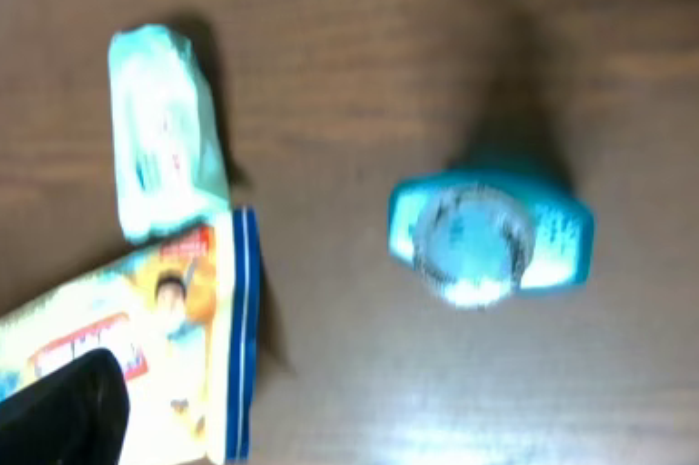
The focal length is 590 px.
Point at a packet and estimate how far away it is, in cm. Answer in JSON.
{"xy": [167, 151], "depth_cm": 32.6}
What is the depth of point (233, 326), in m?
0.324
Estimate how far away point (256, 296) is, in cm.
33.7
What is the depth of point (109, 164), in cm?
37.6
